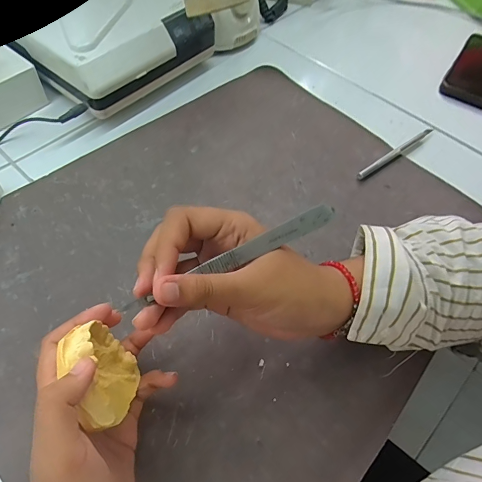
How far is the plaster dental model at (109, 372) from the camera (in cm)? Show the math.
Opposite edges: (98, 320), (98, 432)
Physical span parallel to the image plane: about 6.9 cm
Span in pixels = 432 - 320 = 112 px
Focal length: about 350 px
Depth = focal length * physical span / span in pixels = 350 * 6.9 / 112 = 21.6 cm
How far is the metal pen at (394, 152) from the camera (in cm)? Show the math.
Opposite edges: (356, 179), (432, 131)
Physical span parallel to the image plane: about 10.1 cm
Span in pixels = sqrt((432 - 356)^2 + (179 - 131)^2) = 90 px
Depth = focal length * physical span / span in pixels = 350 * 10.1 / 90 = 39.3 cm
